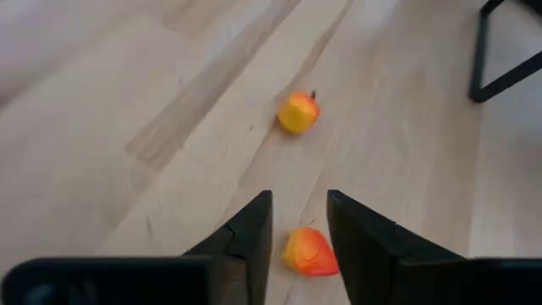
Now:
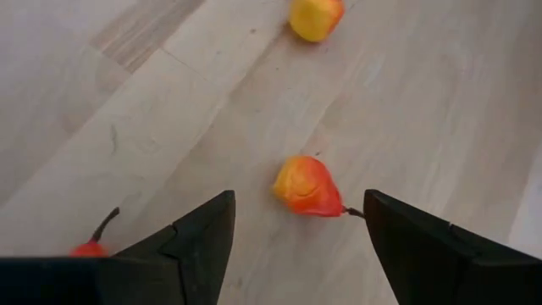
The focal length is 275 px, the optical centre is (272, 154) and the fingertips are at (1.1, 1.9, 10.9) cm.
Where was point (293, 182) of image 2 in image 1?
[300, 250]
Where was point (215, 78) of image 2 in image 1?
[226, 168]
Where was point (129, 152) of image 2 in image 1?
[163, 238]
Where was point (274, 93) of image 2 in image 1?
[273, 176]
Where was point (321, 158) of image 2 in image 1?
[317, 226]
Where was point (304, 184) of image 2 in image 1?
[308, 251]
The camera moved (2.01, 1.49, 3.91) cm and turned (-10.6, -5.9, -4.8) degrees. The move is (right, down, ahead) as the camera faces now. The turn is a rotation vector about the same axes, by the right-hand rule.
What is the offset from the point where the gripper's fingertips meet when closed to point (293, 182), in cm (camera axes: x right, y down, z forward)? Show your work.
Same point in image 1: (300, 250)
Lens distortion: small
Corrected for the turn = (300, 250) rotated by (10.6, 5.9, 4.8) degrees = (321, 200)
Parallax in x = 321 - 293 = 28 px
Pixels from centre = 321 - 272 = 49 px
Depth = (focal length · move right - pixels from centre · move ahead) / parallax = (275 · 2.01 - 49 · 3.91) / 28 = (552.75 - 191.59) / 28 = 361.16 / 28 = 12.9 cm
Right of the camera = (x - centre x) · depth / focal length = (293 - 272) · 12.9 / 275 = 1.0 cm
Down from the camera = (y - centre y) · depth / focal length = (182 - 154) · 12.9 / 275 = 1.3 cm
Offset = (right, down, depth) - fingertips = (1.0, 1.3, 12.9) - (1.1, 1.9, 10.9) = (-0.1, -0.6, 2.0) cm
If I closed now, would that point be between the fingertips? no
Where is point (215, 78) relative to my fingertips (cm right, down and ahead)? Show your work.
Same point in image 1: (226, 168)
Lens distortion: small
Corrected for the turn = (226, 168) rotated by (10.6, 5.9, 4.8) degrees = (256, 114)
Parallax in x = 256 - 215 = 41 px
Pixels from centre = 256 - 272 = -16 px
Depth = (focal length · move right - pixels from centre · move ahead) / parallax = (275 · 2.01 - (-16) · 3.91) / 41 = (552.75 - (-62.56)) / 41 = 615.31 / 41 = 15.0 cm
Right of the camera = (x - centre x) · depth / focal length = (215 - 272) · 15.0 / 275 = -3.1 cm
Down from the camera = (y - centre y) · depth / focal length = (78 - 154) · 15.0 / 275 = -4.1 cm
Offset = (right, down, depth) - fingertips = (-3.1, -4.1, 15.0) - (1.1, 1.9, 10.9) = (-4.2, -6.0, 4.1) cm
If I closed now, would that point be between the fingertips? no
